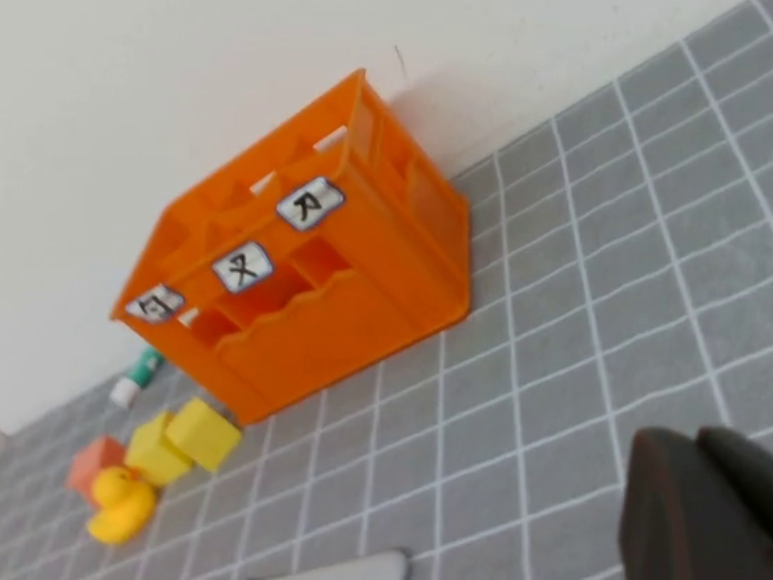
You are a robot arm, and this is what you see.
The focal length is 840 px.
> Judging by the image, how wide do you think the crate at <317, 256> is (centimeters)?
22.1
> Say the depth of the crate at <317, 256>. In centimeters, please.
50.4
